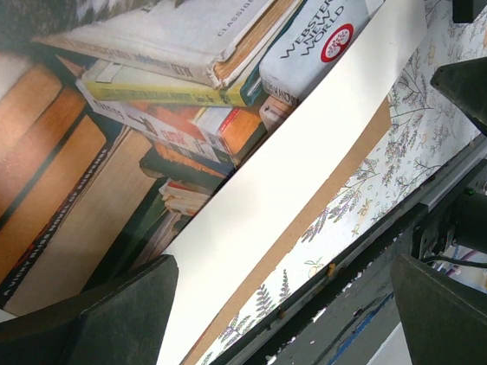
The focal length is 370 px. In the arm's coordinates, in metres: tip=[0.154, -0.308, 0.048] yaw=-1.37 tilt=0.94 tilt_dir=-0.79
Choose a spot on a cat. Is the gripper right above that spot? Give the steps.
Cat: pixel (1, 23)
Spot straight below the gripper: (224, 230)
Gap right in the picture ≈ -0.065 m
Gap up in the picture ≈ 0.083 m
Picture right, in the arm's axes = (cos(yaw), sin(yaw)) = (cos(-1.37), sin(-1.37)) = (0.199, -0.980)
Picture up, in the arm's axes = (-sin(yaw), cos(yaw)) = (0.980, 0.199)
Move = gap right * picture right + gap up * picture up = -0.065 * (0.199, -0.980) + 0.083 * (0.980, 0.199) = (0.068, 0.080) m
Goal = tip + move = (0.154, -0.308) + (0.068, 0.080) = (0.222, -0.228) m
Length of the move = sqrt(0.068^2 + 0.080^2) = 0.105 m
Lined up (within 0.02 m)? 0.105 >= 0.02, so no
